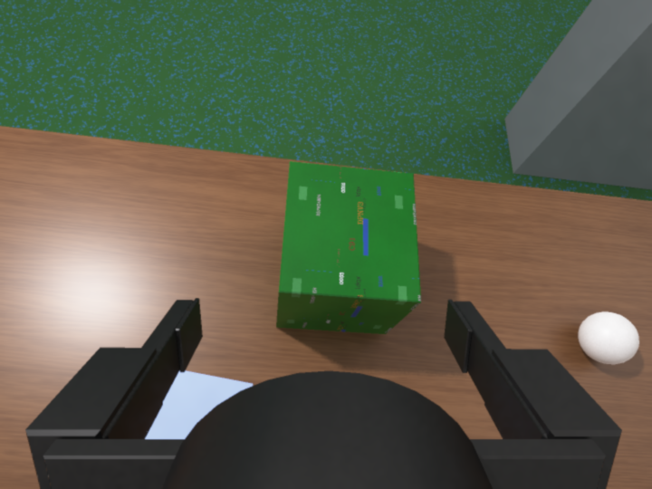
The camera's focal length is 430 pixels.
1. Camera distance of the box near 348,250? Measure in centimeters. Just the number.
26.5
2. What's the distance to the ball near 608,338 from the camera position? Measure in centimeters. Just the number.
32.0
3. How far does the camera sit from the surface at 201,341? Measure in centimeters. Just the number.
31.8
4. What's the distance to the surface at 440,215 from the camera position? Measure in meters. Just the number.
0.388
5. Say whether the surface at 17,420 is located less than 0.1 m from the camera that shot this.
No.
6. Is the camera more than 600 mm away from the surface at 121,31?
Yes.
